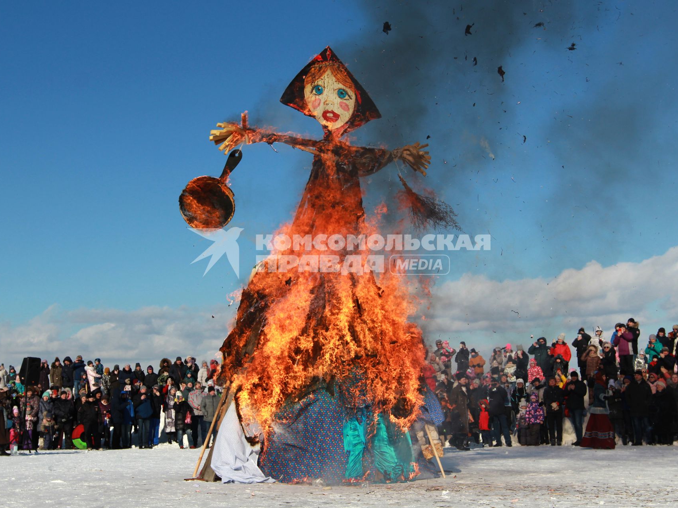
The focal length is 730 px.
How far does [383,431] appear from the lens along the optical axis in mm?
10728

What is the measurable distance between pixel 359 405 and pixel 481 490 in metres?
2.07

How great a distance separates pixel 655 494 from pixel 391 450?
3.58 metres

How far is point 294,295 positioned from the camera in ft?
36.5

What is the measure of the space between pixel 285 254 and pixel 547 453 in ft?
29.6

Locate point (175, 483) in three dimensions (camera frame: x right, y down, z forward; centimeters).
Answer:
(-253, 355, 1130)

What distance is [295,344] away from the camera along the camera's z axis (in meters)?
11.0

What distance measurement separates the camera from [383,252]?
1157 cm

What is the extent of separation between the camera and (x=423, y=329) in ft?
38.3

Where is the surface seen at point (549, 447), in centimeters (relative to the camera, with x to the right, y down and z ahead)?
(552, 508, 1913)

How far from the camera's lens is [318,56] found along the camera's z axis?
12.0 meters

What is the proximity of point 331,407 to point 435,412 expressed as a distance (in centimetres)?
179

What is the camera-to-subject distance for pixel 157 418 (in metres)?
22.4

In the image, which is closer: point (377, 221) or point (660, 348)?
point (377, 221)

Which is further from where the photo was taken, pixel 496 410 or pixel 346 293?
pixel 496 410

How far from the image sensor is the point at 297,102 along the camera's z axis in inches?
477

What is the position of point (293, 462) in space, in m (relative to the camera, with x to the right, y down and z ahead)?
(-0.67, 3.07, 10.75)

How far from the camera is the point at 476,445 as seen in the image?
21.0 metres

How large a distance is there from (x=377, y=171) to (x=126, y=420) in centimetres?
1420

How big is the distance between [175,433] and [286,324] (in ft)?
43.7

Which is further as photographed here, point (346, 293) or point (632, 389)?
point (632, 389)
